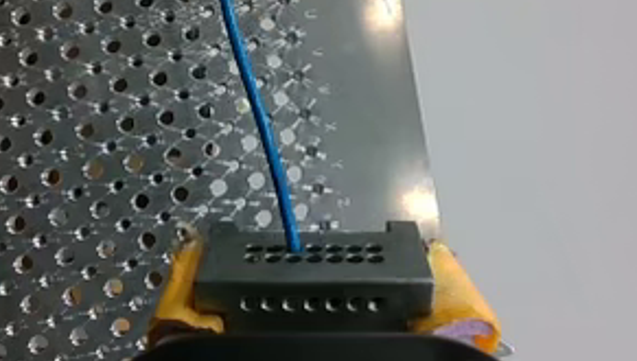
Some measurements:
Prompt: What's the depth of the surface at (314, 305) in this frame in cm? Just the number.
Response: 12

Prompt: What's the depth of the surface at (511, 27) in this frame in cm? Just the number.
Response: 37

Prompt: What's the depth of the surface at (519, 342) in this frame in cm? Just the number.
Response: 37

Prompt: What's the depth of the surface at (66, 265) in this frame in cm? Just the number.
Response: 32

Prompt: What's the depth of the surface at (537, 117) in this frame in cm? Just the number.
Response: 37

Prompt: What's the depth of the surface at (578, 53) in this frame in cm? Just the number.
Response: 38

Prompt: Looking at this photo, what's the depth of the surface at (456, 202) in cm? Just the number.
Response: 37

